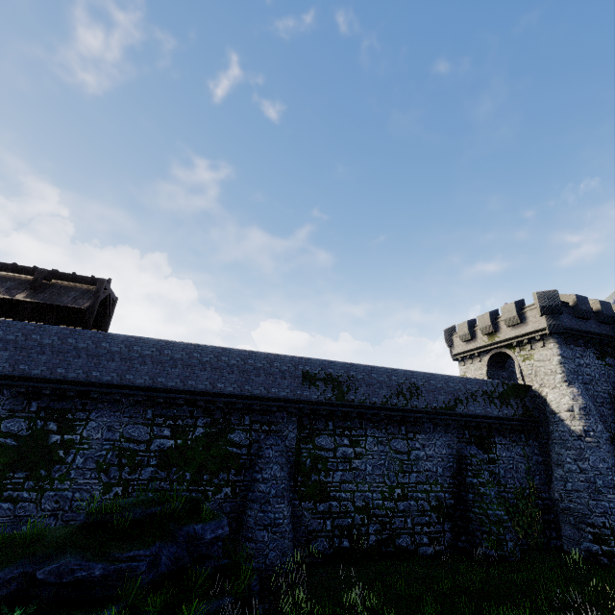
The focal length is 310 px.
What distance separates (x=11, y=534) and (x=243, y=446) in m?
9.05

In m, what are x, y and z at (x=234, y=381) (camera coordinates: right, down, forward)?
(-4.05, 4.11, 17.17)

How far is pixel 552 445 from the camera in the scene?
21.5 m

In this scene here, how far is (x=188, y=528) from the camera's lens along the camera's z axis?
442 inches

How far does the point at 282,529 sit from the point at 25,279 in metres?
19.3

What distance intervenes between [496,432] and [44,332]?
92.2 feet

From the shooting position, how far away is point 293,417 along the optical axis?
17922mm

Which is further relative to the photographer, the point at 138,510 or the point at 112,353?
the point at 112,353

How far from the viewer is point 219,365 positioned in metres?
17.2

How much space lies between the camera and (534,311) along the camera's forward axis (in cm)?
2397

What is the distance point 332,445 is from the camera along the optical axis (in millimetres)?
18031

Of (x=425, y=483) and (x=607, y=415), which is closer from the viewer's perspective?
(x=425, y=483)

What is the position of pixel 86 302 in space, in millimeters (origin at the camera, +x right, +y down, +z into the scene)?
(-12099, -289, 16797)

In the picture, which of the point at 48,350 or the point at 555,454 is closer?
the point at 48,350

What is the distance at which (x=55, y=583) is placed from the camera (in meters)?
8.64

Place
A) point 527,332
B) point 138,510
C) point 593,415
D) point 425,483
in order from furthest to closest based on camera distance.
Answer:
point 527,332 → point 593,415 → point 425,483 → point 138,510

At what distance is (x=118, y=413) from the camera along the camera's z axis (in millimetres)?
15414

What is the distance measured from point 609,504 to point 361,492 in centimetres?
1458

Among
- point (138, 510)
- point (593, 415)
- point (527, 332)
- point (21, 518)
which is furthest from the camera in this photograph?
point (527, 332)

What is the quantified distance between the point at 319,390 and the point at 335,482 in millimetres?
5114

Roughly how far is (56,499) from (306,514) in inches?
459

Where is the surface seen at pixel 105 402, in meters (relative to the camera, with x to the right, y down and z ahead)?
(-10.13, 4.74, 15.41)

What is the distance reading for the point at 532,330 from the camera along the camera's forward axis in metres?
23.8
